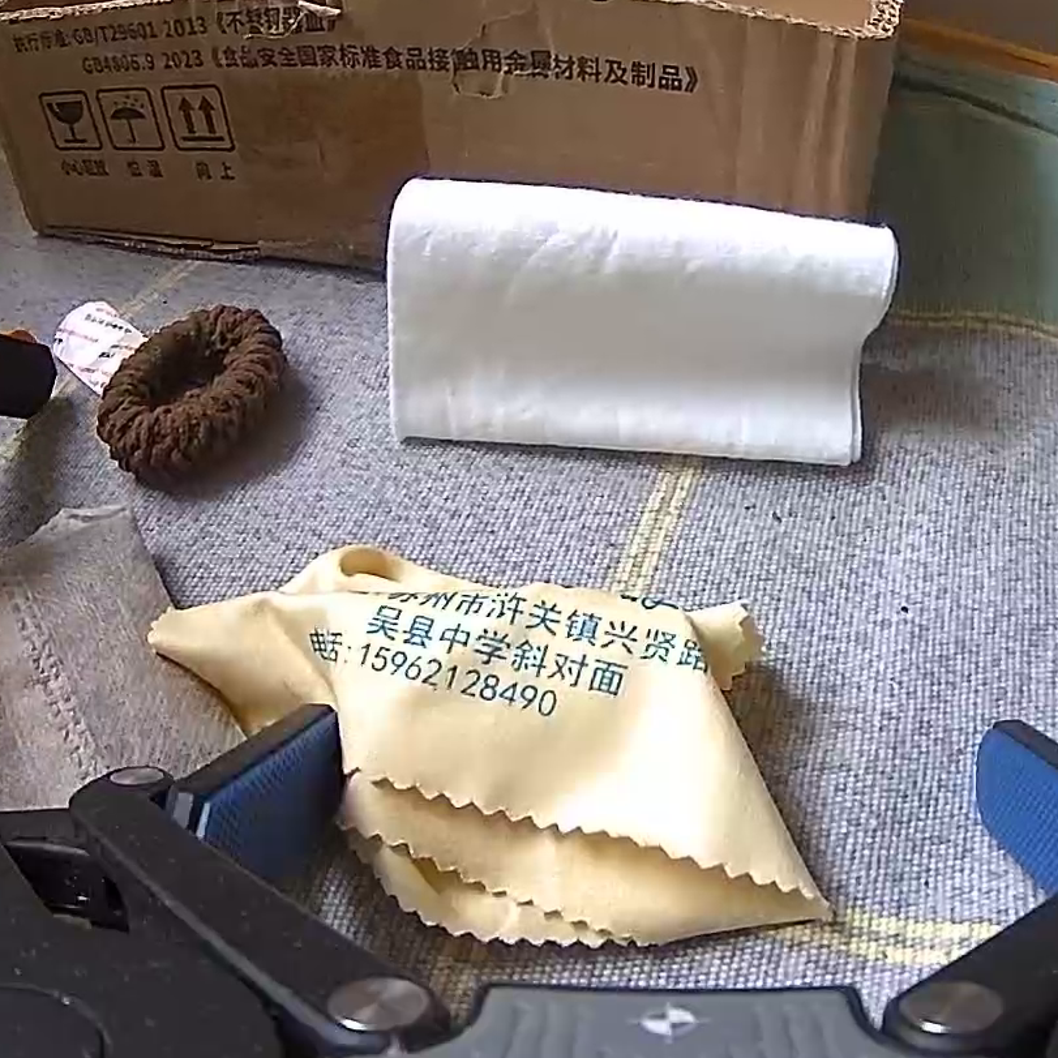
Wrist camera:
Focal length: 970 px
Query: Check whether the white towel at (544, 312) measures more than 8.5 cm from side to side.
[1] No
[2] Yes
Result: [1] No
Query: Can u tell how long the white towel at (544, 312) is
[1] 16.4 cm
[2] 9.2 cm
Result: [2] 9.2 cm
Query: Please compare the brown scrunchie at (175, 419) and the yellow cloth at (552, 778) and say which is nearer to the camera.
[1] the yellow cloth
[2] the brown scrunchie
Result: [1] the yellow cloth
